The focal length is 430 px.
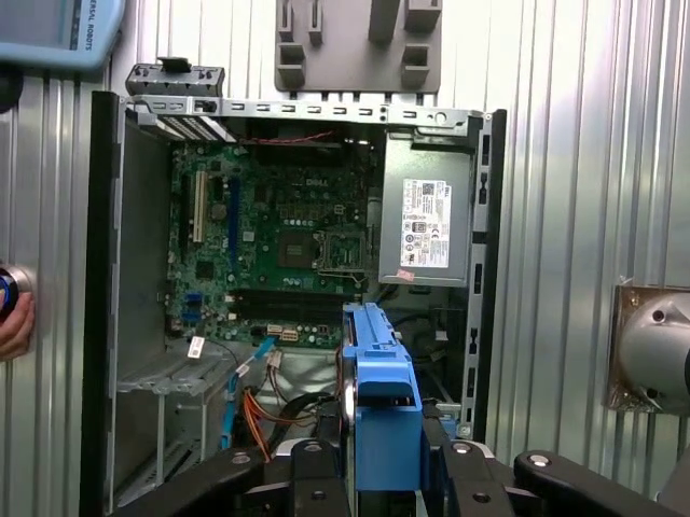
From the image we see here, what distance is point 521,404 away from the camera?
542 mm

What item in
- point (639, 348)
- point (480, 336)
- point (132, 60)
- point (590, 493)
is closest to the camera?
point (590, 493)

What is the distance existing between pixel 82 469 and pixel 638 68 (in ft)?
2.462

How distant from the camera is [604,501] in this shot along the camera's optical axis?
0.090 meters

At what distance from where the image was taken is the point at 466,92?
0.530 m

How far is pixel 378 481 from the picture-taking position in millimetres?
131

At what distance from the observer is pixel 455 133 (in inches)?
14.29

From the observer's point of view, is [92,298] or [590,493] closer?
[590,493]

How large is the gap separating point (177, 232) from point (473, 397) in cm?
38.5

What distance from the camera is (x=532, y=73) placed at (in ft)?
1.733

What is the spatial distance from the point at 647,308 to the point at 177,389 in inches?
21.28

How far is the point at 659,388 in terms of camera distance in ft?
1.578

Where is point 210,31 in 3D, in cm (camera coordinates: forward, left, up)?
(53.3, 16.9, 29.3)

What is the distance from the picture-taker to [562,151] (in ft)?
1.739

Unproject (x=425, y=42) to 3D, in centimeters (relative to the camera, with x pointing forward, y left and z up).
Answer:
(52.3, -9.9, 27.3)

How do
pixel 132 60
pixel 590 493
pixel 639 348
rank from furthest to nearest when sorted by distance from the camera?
pixel 132 60, pixel 639 348, pixel 590 493

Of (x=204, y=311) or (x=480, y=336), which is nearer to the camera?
(x=480, y=336)

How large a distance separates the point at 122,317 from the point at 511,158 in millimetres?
473

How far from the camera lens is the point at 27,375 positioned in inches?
21.69

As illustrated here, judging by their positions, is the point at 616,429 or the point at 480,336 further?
the point at 616,429

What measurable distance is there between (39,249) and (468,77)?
59.0 cm

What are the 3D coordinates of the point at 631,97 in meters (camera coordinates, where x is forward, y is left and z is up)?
(0.527, -0.358, 0.208)

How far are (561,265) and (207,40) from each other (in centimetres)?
52.9
